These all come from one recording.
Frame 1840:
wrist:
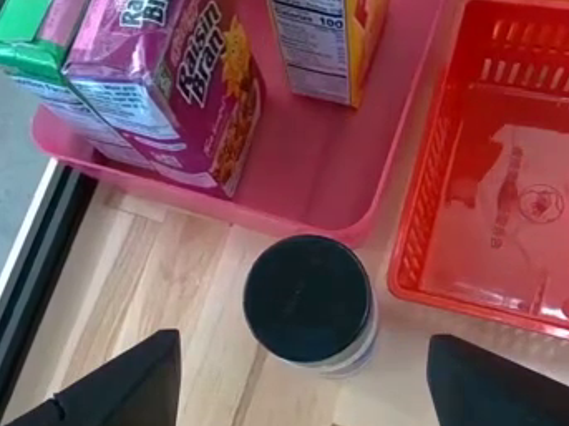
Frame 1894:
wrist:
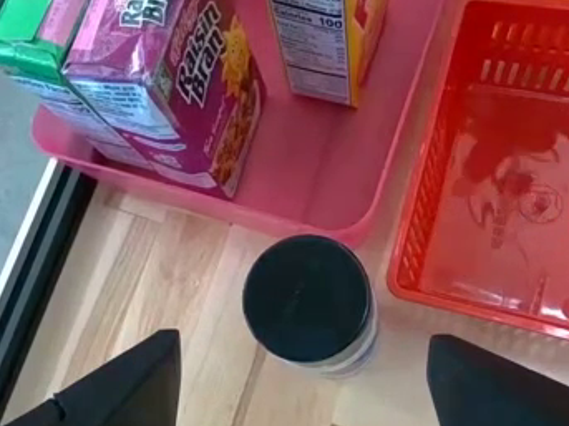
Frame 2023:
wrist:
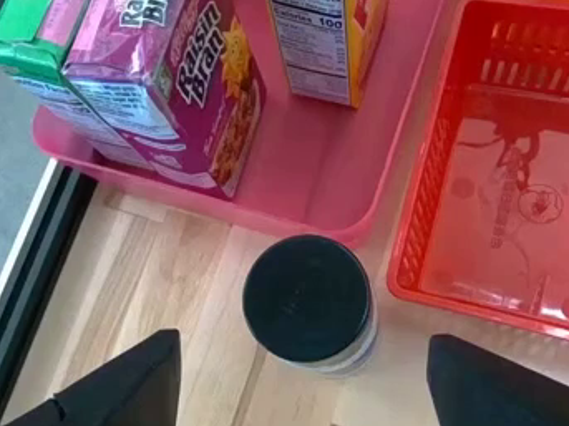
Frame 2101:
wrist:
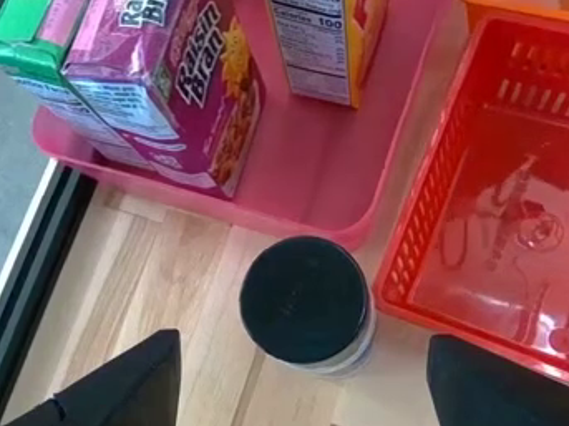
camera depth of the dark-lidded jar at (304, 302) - 18.2 centimeters.
